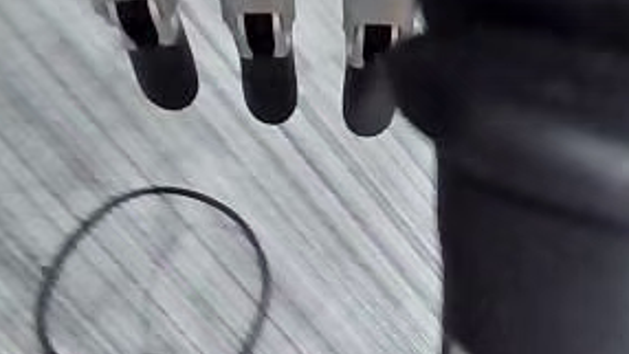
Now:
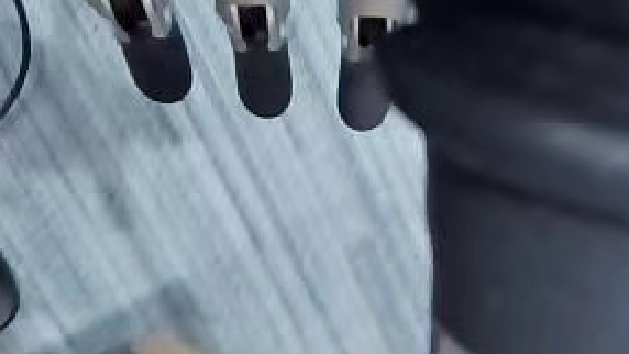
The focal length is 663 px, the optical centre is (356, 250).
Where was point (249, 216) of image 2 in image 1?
hidden
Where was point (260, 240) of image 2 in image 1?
out of view
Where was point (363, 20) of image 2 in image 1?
on the gripper
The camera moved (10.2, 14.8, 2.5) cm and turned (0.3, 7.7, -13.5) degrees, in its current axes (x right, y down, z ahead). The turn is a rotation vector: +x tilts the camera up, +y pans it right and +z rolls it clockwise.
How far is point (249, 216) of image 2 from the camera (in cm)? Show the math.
Match in image 1: hidden, so can't triangulate
Depth: about 61.7 cm
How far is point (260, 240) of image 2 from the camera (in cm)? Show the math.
Match in image 1: out of view, so can't triangulate
Depth: about 62.1 cm
